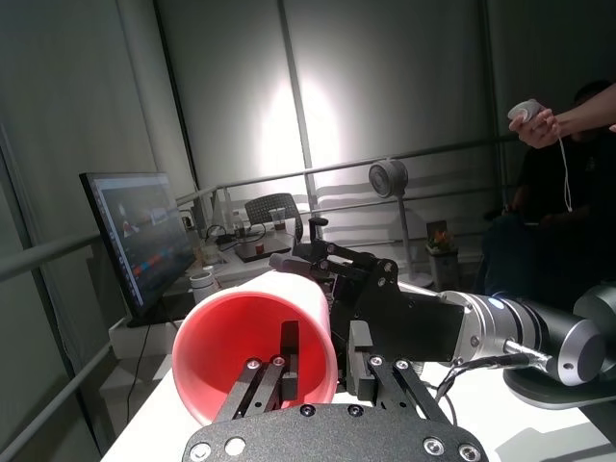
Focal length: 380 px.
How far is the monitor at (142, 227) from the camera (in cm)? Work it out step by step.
Actual span ≈ 35.6 cm
Endpoints: (121, 173), (166, 289)
Apparent span = √((166 - 121)² + (289 - 173)²) = 124 px
Depth = focal length × actual span / apparent span = 380 × 35.6 / 124 = 109.1 cm
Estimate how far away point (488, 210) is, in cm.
305.3
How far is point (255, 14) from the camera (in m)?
3.001
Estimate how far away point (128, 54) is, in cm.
232.5
